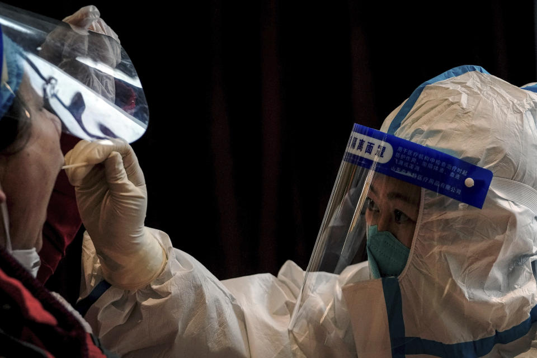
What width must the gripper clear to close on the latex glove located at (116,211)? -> ~0.081 m
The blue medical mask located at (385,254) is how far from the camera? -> ~0.979 m
